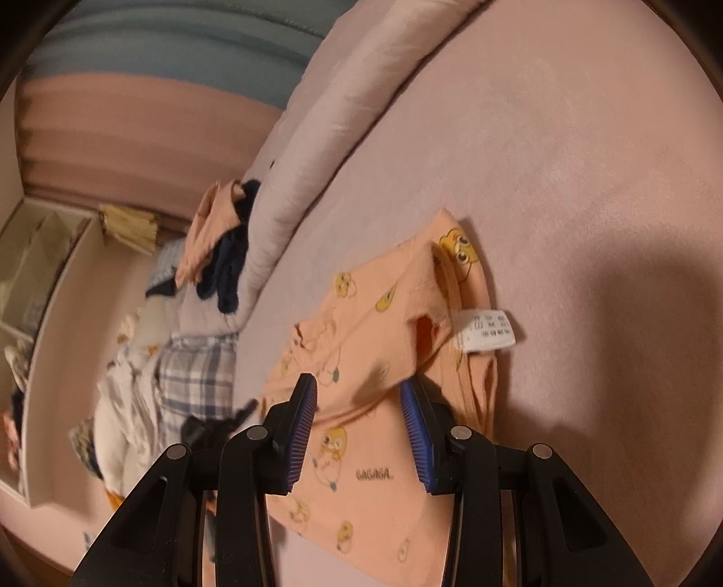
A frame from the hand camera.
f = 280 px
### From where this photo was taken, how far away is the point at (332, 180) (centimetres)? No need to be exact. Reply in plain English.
Its depth is about 38 cm.

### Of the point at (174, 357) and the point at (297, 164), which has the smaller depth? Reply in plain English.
Should be the point at (297, 164).

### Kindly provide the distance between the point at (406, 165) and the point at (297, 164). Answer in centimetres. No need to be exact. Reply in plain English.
22 cm

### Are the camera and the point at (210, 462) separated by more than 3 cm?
Yes.

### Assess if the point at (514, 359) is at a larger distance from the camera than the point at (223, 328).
No.

